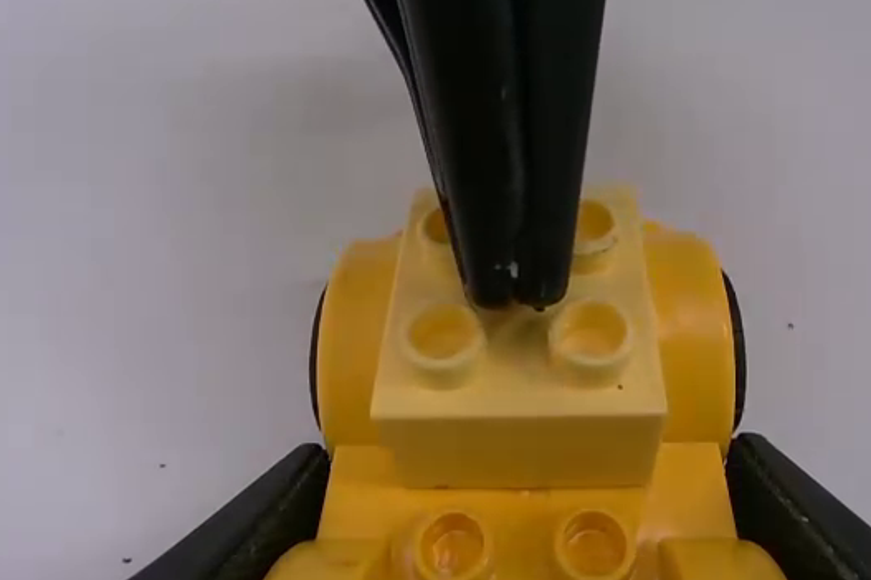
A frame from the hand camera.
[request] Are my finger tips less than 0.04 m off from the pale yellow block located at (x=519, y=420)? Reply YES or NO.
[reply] YES.
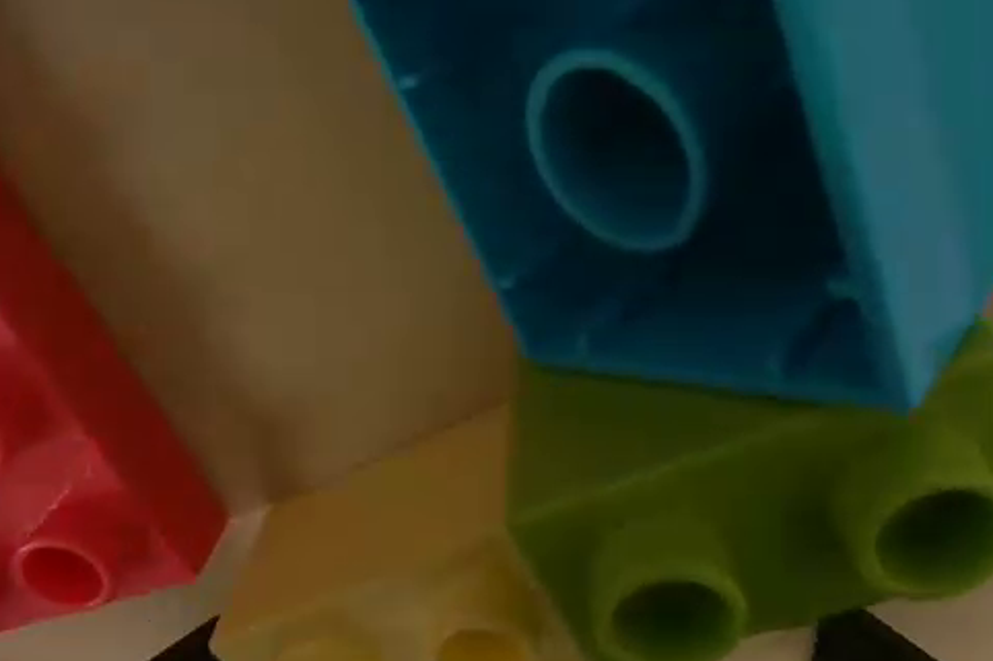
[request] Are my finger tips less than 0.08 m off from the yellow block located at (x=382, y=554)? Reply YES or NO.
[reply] YES.
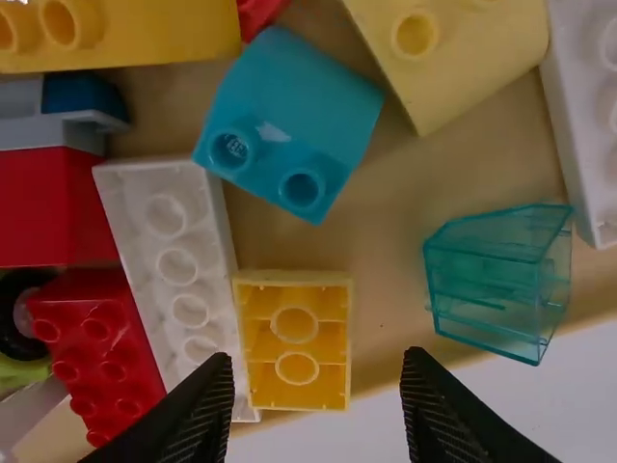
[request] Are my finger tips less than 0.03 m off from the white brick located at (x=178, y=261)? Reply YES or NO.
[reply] NO.
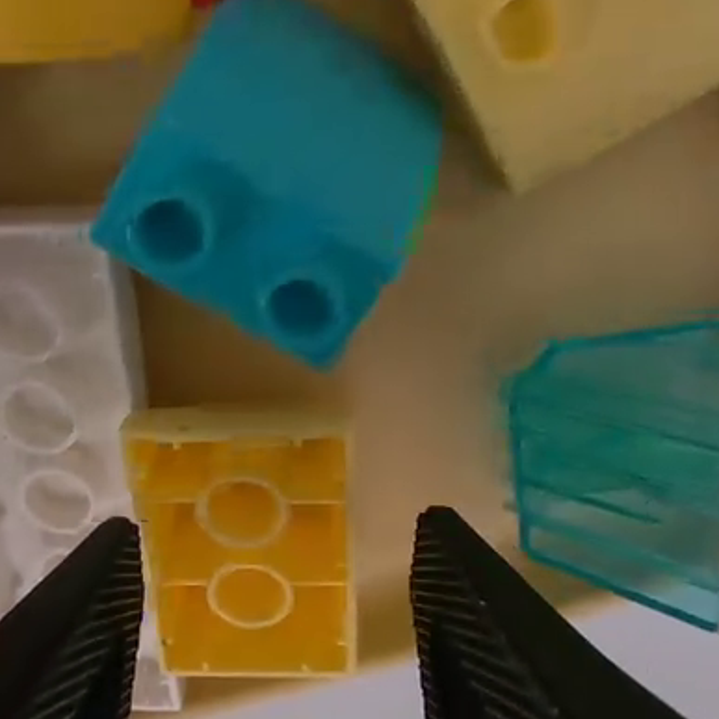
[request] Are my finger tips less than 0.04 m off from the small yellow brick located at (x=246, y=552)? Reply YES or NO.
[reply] YES.
